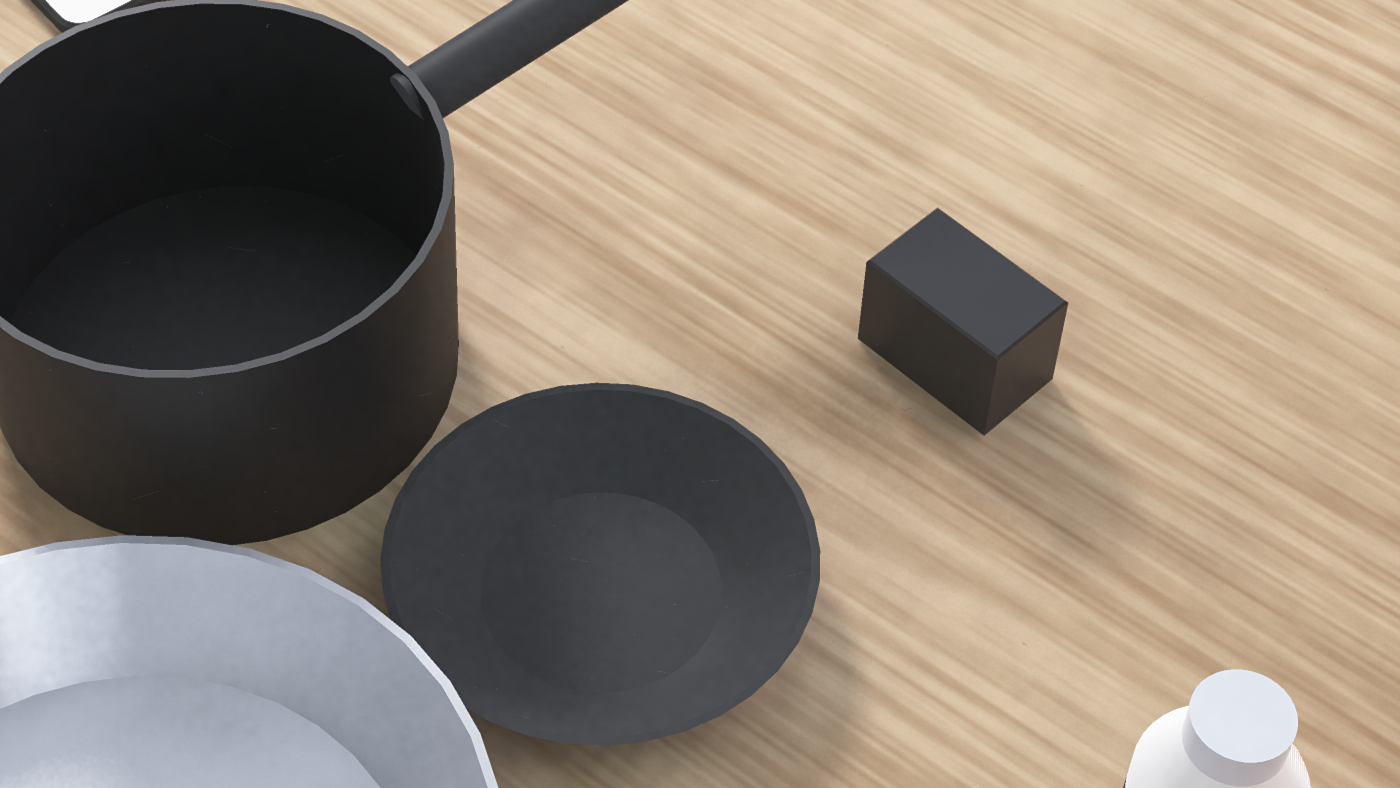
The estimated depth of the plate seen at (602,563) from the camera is 90.6 centimetres.
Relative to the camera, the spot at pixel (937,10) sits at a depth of 108.2 centimetres.
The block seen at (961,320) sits 92.4 centimetres from the camera.
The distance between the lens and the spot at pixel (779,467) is 90.8 centimetres.
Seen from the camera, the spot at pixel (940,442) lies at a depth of 94.7 centimetres.
